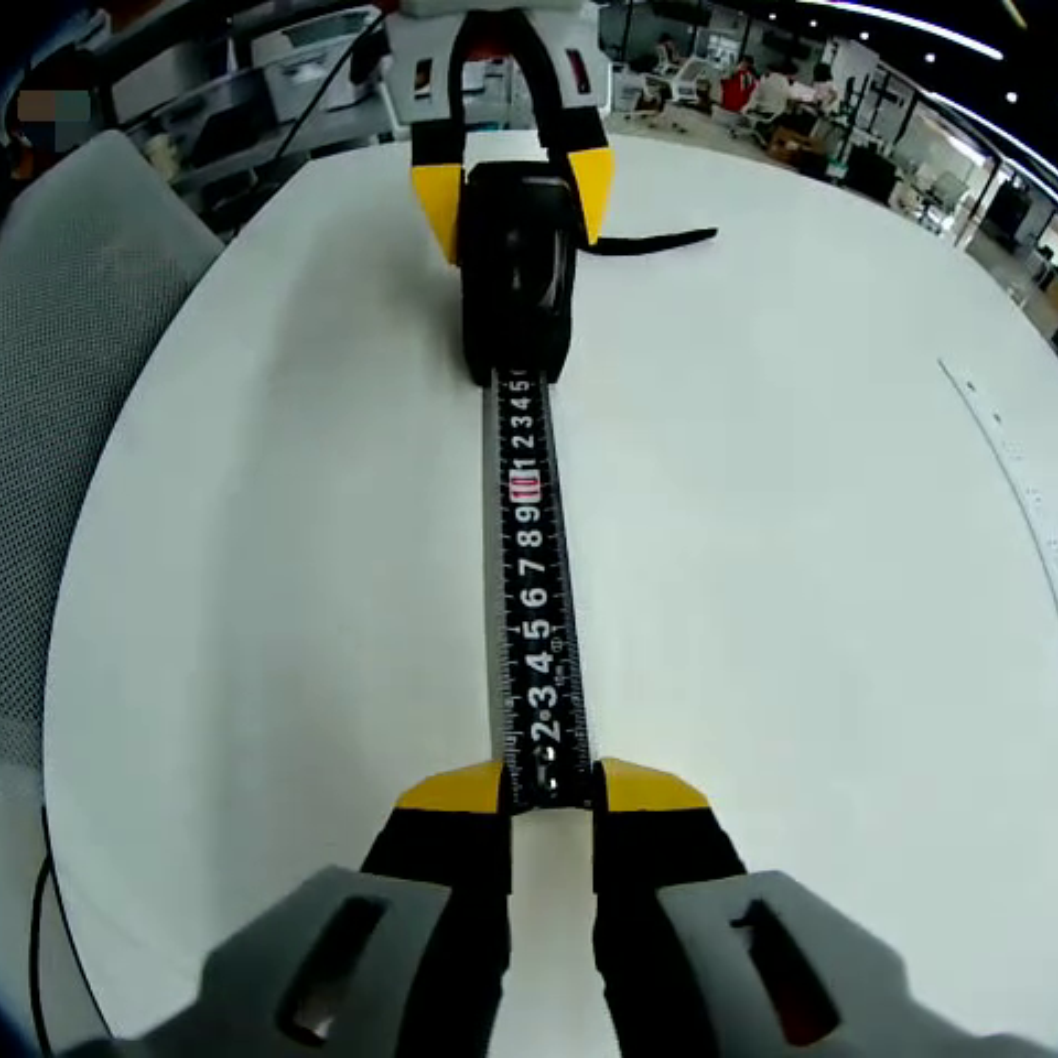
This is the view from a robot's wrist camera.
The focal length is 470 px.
Q: Do you know how wide the tape measure seen at (541, 677) is? Use cm. A rough figure will do. Answer in JSON.
A: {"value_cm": 2}
Q: Camera distance of the tape measure seen at (541, 677)? Use cm. A rough figure will do. Answer in JSON.
A: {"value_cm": 12}
